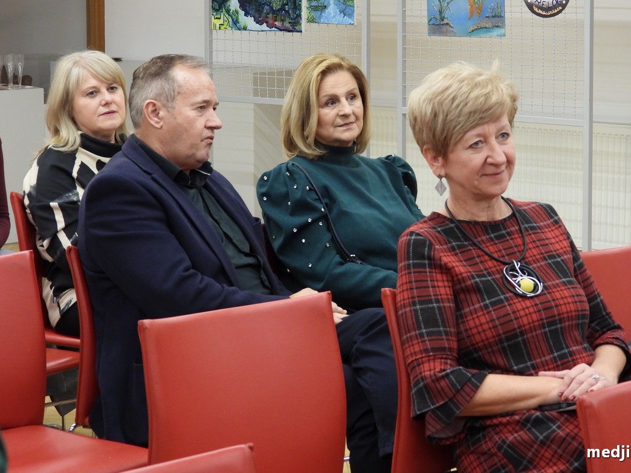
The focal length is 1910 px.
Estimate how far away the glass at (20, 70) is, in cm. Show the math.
Opposite edges: (20, 54), (18, 87)
Real span ≈ 17.3 cm
Span in pixels = sqrt((20 - 18)^2 + (87 - 54)^2) = 33 px
Depth = focal length * real span / span in pixels = 1910 * 17.3 / 33 = 1001.3 cm
